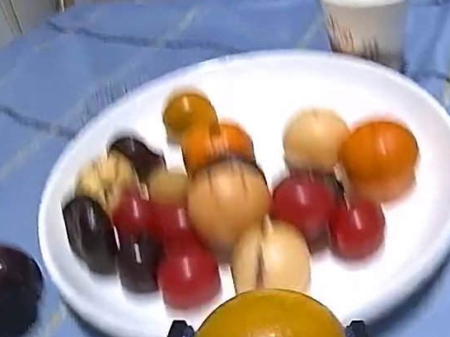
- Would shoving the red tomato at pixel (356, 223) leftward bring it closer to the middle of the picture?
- Yes
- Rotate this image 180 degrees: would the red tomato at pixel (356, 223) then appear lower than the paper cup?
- No
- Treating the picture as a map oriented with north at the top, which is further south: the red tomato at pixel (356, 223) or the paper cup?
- The red tomato
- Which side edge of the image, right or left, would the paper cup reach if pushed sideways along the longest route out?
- Left
